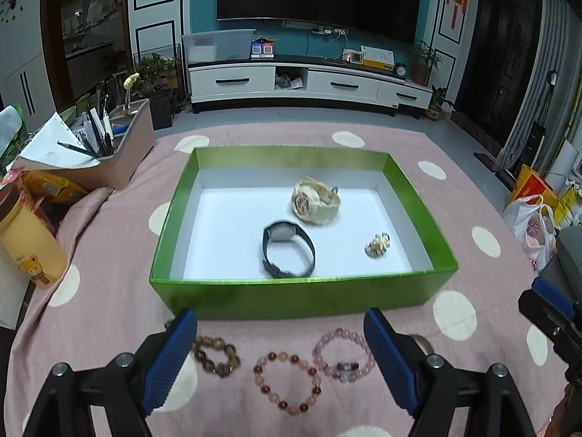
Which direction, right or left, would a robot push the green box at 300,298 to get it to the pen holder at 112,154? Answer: left
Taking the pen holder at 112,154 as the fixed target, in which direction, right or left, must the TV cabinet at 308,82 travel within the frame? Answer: left
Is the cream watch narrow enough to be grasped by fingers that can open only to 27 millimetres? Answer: no
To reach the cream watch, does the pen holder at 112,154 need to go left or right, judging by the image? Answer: right
